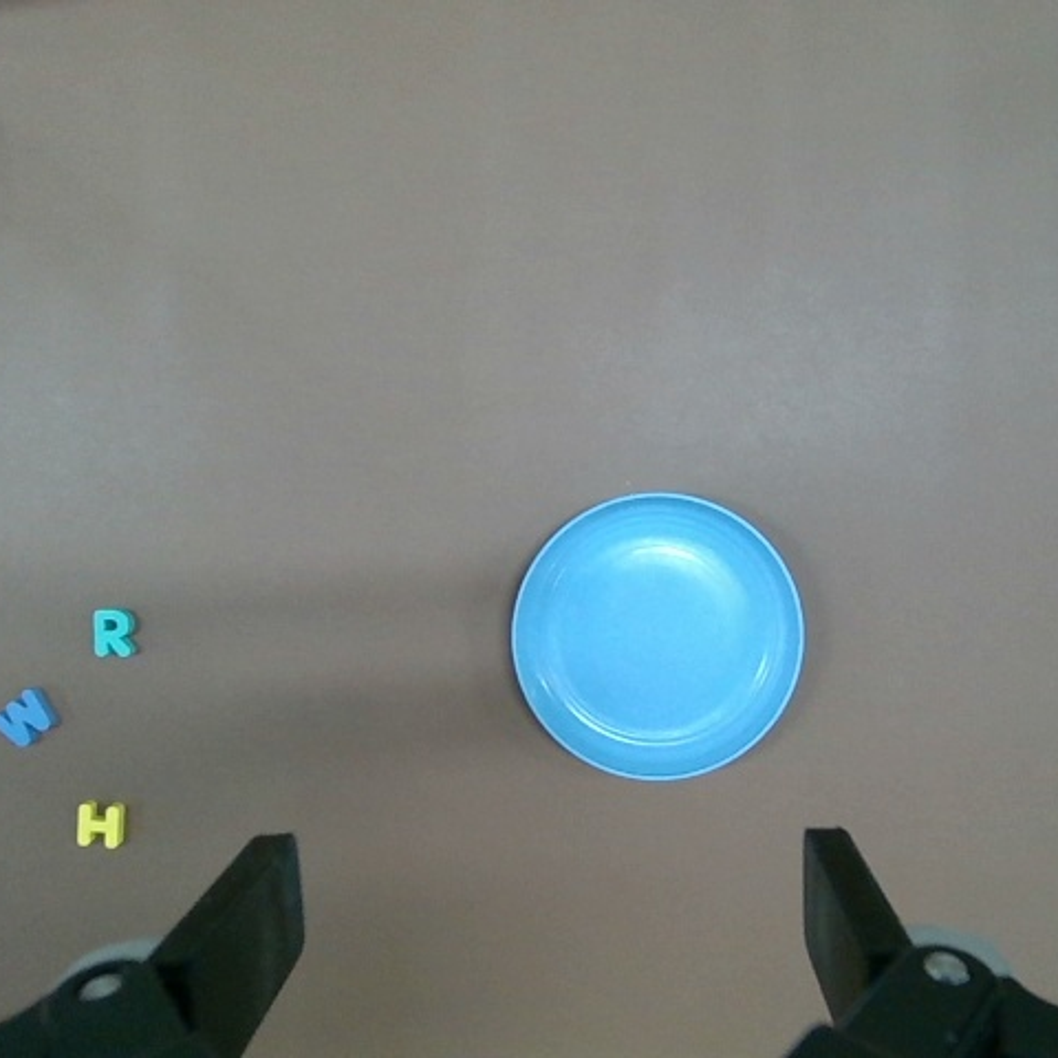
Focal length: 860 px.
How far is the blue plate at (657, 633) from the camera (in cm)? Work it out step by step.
Physical size ≈ 20.0 cm
Opposite edges: (510, 637), (803, 637)
Size in the image = 803 − 510 = 293 px
Depth = focal length × physical size ÷ size in the image = 860 × 20.0 ÷ 293 = 58.7 cm
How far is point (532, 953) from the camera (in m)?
0.623
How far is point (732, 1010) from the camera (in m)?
0.622
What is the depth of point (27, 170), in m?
0.592
